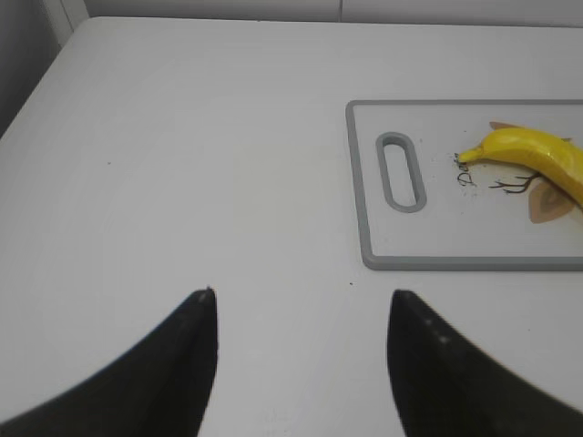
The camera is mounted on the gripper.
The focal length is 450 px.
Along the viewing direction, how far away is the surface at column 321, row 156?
Estimated at 482 mm.
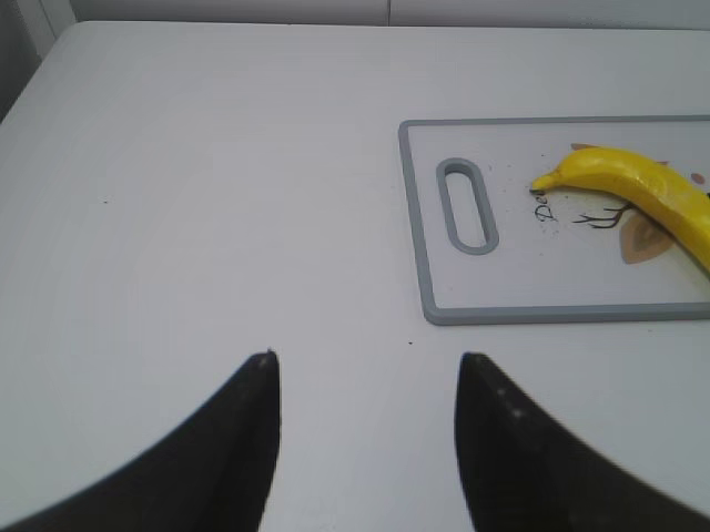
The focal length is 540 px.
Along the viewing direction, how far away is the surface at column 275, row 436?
Estimated at 116 mm.
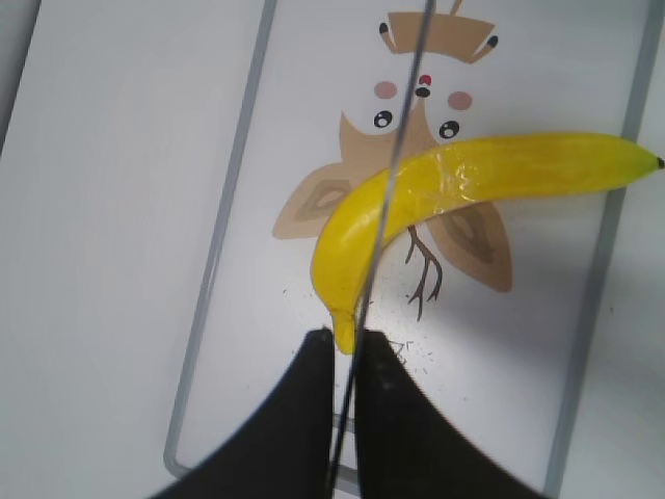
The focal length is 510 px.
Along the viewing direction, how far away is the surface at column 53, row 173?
Estimated at 361 mm.
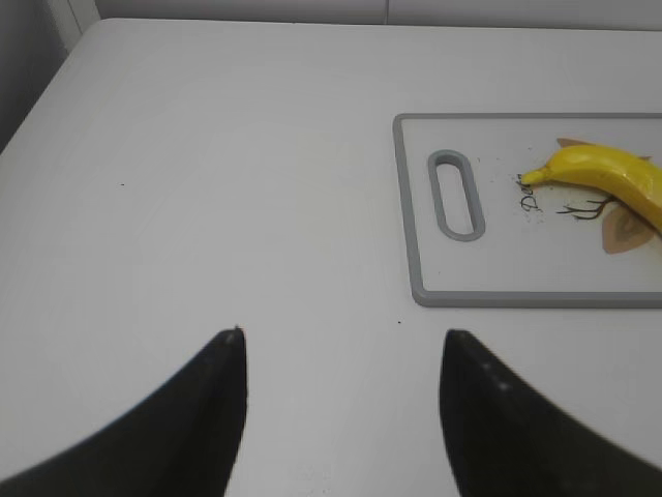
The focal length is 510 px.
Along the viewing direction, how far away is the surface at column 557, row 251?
Estimated at 418 mm.
